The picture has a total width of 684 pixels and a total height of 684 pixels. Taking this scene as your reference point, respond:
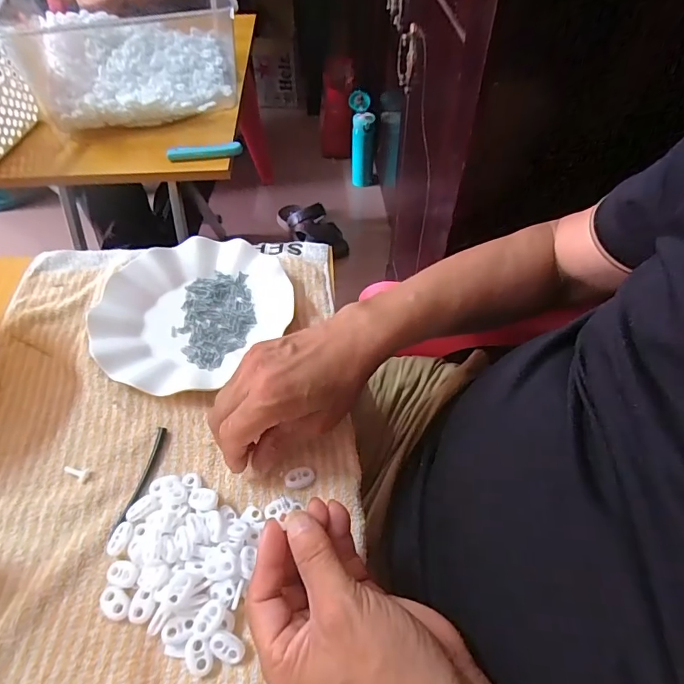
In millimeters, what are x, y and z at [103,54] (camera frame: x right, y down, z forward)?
(-379, -457, 713)

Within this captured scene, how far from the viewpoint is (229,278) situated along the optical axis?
461 millimetres

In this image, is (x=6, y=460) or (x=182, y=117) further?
(x=182, y=117)

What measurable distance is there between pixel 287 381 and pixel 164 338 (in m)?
0.186

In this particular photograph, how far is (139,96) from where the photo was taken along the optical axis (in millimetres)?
650

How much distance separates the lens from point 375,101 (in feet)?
4.234

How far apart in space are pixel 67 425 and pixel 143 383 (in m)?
0.073

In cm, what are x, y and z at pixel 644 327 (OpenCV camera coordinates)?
(16.8, -0.8, 24.9)

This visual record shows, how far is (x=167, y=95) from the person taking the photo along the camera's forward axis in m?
0.657

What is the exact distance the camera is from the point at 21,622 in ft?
0.942

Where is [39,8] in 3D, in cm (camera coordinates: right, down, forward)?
(-47.7, -52.5, 70.6)

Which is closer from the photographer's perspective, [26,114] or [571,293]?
[571,293]

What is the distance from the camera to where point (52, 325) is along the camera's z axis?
1.433 ft

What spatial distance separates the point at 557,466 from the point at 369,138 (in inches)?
49.64

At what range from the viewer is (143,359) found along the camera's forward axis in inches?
15.81

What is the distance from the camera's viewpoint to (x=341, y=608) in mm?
219

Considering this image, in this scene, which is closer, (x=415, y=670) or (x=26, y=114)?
(x=415, y=670)

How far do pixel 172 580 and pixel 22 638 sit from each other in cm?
9.9

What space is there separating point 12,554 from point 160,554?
110 mm

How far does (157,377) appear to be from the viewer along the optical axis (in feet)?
1.258

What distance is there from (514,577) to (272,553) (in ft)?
0.458

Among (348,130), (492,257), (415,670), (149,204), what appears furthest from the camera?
(348,130)

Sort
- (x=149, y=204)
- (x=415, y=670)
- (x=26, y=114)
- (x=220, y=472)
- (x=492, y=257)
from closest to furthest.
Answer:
(x=415, y=670) < (x=220, y=472) < (x=492, y=257) < (x=26, y=114) < (x=149, y=204)
